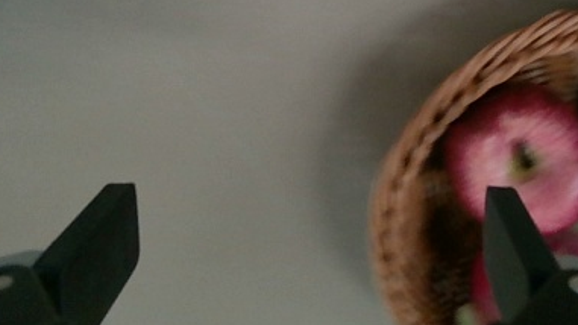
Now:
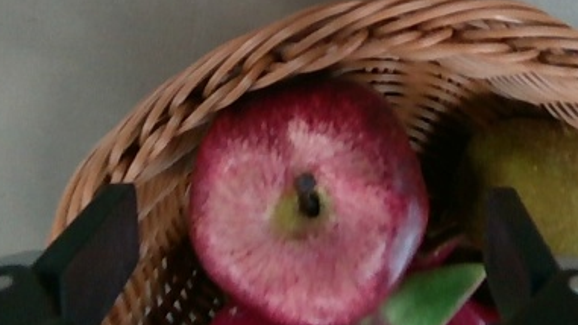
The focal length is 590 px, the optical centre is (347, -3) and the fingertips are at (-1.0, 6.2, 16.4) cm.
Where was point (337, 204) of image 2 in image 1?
[542, 156]
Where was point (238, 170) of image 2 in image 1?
[477, 152]
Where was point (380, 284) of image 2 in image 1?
out of view
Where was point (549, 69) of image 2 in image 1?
out of view
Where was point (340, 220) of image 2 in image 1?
[547, 165]
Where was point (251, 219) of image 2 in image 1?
[495, 177]
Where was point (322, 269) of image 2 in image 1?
[545, 196]
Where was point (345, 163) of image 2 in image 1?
[539, 130]
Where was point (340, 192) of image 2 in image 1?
[542, 148]
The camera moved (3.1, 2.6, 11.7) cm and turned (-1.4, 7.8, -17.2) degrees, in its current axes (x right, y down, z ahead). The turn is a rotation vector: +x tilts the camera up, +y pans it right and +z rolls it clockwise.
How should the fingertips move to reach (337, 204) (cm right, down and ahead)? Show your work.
Match in image 1: (542, 156)
Lens distortion: small
Without the rotation = (542, 156) rotated by (1.4, -7.8, 17.2) degrees = (405, 173)
Disparity in x = 405 - 337 = 68 px
Pixels from centre = 405 - 347 = 58 px
Depth = (focal length * move right - pixels from centre * move ahead) / disparity = (590 * 3.1 - 58 * 11.7) / 68 = (1829 - 678.6) / 68 = 1150.4 / 68 = 16.9 cm
Right of the camera = (x - centre x) * depth / focal length = (337 - 347) * 16.9 / 590 = -0.3 cm
Down from the camera = (y - centre y) * depth / focal length = (204 - (-3)) * 16.9 / 590 = 5.9 cm
From the fingertips = (right, down, depth) - fingertips = (-0.3, 5.9, 16.9) - (-1.0, 6.2, 16.4) = (0.7, -0.3, 0.5) cm
Between the fingers? yes
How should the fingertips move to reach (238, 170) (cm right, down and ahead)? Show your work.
Match in image 1: (477, 152)
Lens distortion: small
Without the rotation = (477, 152) rotated by (1.4, -7.8, 17.2) degrees = (347, 154)
Disparity in x = 347 - 238 = 109 px
Pixels from centre = 347 - 347 = 0 px
Depth = (focal length * move right - pixels from centre * move ahead) / disparity = (590 * 3.1 - 0 * 11.7) / 109 = (1829 - 0) / 109 = 1829 / 109 = 16.8 cm
Right of the camera = (x - centre x) * depth / focal length = (238 - 347) * 16.8 / 590 = -3.1 cm
Down from the camera = (y - centre y) * depth / focal length = (170 - (-3)) * 16.8 / 590 = 4.9 cm
From the fingertips = (right, down, depth) - fingertips = (-3.1, 4.9, 16.8) - (-1.0, 6.2, 16.4) = (-2.1, -1.3, 0.4) cm
Between the fingers? maybe
